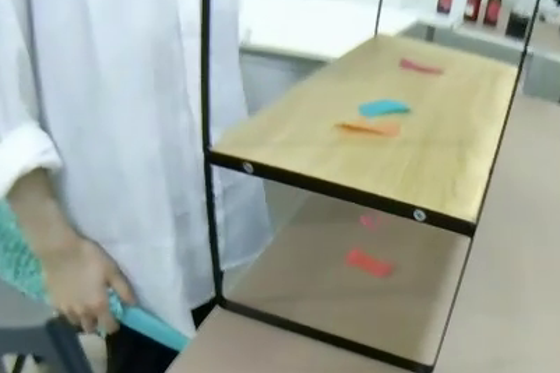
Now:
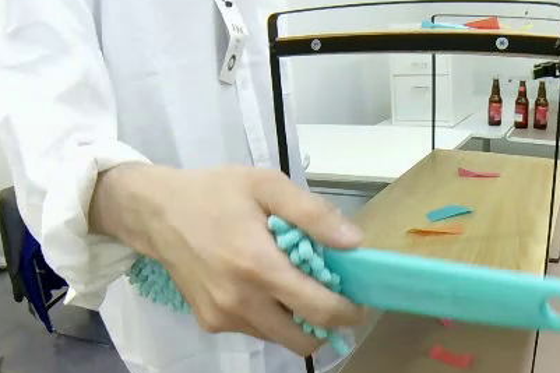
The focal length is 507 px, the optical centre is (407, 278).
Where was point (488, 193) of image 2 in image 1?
[429, 91]
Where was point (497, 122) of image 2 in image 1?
[446, 10]
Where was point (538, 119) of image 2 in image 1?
[489, 15]
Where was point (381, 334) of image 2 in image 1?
[296, 229]
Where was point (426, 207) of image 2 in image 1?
[360, 98]
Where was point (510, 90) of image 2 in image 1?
out of view
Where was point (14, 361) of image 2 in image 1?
out of view
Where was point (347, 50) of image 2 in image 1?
out of view
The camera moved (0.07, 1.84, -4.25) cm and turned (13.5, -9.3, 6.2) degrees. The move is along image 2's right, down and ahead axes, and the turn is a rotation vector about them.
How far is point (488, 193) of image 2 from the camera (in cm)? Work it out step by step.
Same point in image 1: (429, 91)
Lens distortion: too large to triangulate
Depth by eye ≈ 56.0 cm
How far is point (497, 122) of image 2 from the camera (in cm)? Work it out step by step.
Same point in image 1: (446, 10)
Lens distortion: too large to triangulate
Depth by eye ≈ 214.2 cm
